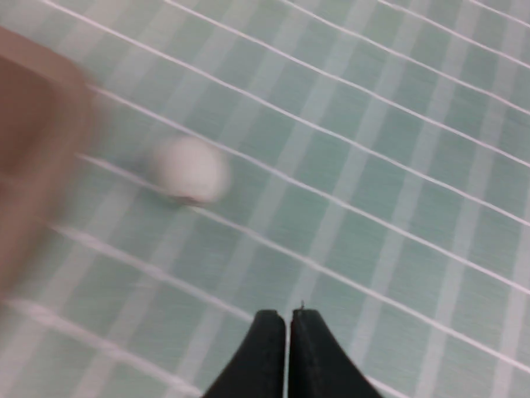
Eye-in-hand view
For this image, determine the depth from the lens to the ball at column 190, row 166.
0.326 meters

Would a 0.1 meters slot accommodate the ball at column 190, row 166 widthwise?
Yes

